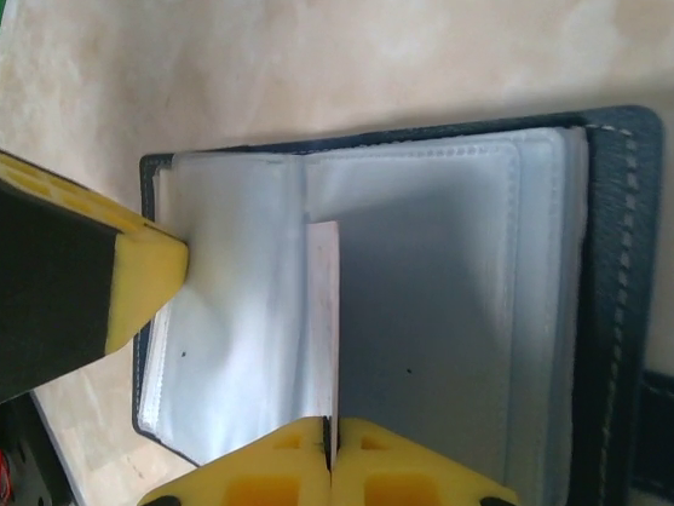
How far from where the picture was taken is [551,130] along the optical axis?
8.6cm

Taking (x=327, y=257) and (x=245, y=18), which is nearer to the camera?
(x=327, y=257)

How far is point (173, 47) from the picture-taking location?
166 mm

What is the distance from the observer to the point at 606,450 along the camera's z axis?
85 millimetres

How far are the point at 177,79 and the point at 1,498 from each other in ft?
0.945

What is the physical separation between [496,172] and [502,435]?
52 millimetres

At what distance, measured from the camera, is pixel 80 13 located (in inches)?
8.25

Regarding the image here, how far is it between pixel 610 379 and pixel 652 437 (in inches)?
0.44

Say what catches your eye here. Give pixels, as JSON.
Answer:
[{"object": "white card", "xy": [323, 321]}]

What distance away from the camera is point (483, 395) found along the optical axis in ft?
0.318

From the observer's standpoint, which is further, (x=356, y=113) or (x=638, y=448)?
(x=356, y=113)

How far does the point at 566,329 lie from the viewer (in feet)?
0.288

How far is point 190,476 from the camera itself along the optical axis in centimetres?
6.8

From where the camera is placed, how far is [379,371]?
4.43 inches

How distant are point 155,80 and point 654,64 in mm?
155

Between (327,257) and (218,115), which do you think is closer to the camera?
(327,257)

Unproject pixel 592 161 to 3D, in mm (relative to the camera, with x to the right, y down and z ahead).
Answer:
(45, -16, 85)

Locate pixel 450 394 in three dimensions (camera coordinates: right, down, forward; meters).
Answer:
(0.024, 0.030, 0.101)
